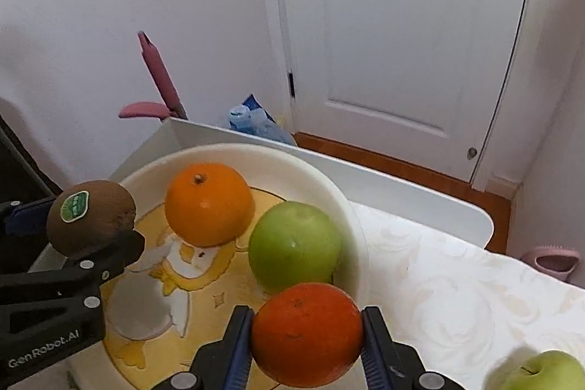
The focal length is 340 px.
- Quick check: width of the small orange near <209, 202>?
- Around 5.7cm across.
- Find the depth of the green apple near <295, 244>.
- The green apple near <295, 244> sits about 17.2cm away.
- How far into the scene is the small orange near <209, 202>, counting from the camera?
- Roughly 19.6cm from the viewpoint.
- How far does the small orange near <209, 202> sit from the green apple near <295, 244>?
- Just about 6.2cm.
